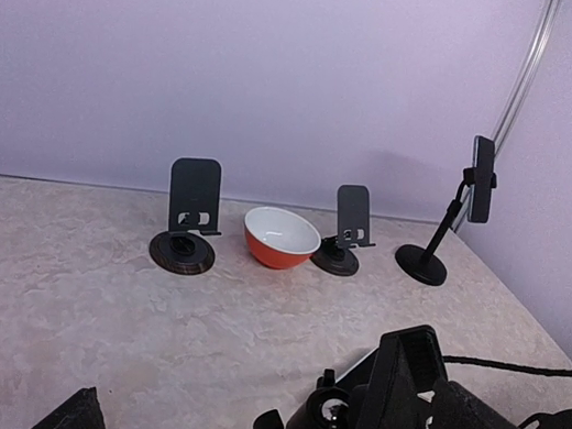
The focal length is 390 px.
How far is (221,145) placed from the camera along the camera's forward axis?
2.214ft

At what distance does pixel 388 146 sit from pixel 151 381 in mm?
653

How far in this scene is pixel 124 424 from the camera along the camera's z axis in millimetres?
293

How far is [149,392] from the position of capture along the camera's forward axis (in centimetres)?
33.1

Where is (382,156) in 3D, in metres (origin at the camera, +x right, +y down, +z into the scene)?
(0.206, -0.123, 0.809)

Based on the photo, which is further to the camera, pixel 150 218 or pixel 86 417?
pixel 150 218

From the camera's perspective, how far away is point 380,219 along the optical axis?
86.6cm

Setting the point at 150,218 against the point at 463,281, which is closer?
the point at 150,218

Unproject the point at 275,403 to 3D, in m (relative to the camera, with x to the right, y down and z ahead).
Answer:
(-0.009, 0.196, 0.372)

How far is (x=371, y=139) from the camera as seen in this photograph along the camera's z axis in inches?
30.58

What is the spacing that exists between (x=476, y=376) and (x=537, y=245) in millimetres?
463

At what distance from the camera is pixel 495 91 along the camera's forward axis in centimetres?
82.8

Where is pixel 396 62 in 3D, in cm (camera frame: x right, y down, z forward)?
(21.8, -29.7, 70.1)

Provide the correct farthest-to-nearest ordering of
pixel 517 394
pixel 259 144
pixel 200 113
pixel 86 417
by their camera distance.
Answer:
pixel 259 144
pixel 200 113
pixel 517 394
pixel 86 417

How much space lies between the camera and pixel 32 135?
0.540 m

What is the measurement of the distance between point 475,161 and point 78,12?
0.668m

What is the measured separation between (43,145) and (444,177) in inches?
34.48

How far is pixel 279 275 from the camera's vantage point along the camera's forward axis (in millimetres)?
565

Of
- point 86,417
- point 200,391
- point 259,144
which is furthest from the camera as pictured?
point 259,144

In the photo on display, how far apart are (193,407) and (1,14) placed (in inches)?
23.70

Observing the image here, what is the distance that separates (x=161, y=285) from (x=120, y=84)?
328mm

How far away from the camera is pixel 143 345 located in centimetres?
37.7

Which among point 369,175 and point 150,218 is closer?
point 150,218
